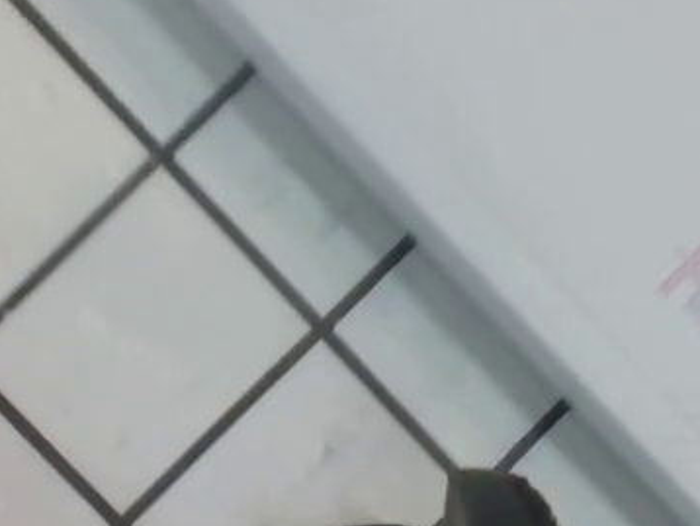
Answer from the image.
the depth at the spot at <233, 12>? Answer in cm.

19 centimetres

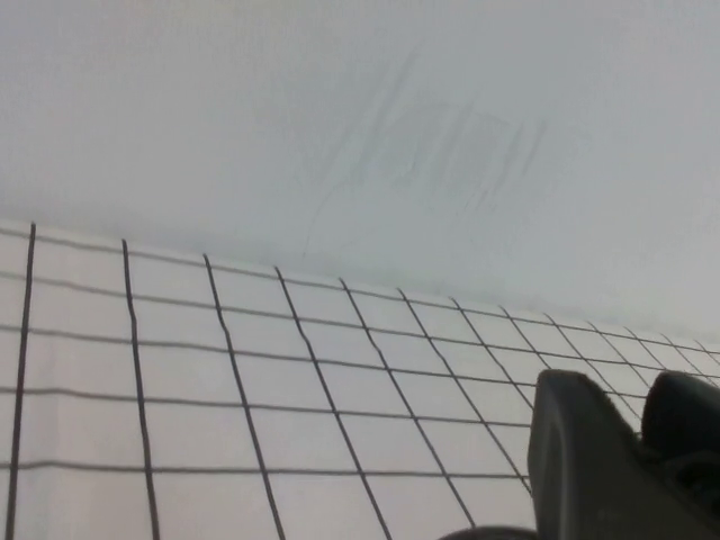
the depth at the spot at <120, 486>? Answer in cm.

27 centimetres

